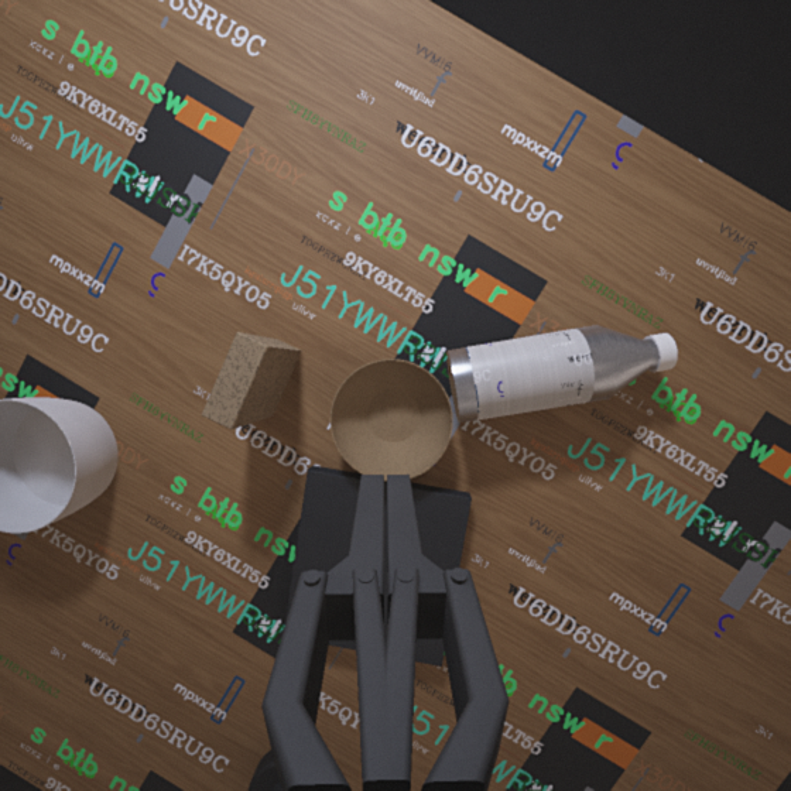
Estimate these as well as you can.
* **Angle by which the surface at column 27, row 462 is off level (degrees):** 0 deg
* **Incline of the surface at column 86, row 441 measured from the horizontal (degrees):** 88 deg
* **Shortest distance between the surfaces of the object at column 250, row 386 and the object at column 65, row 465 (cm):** 13.3 cm
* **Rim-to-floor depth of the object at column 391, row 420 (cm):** 3.5 cm
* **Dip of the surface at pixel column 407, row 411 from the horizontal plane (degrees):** 0 deg
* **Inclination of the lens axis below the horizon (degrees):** 85 deg
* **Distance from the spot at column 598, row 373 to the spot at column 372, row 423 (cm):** 19.6 cm
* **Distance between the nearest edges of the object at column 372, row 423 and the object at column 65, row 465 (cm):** 21.4 cm
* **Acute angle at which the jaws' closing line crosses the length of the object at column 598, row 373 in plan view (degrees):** 10 deg
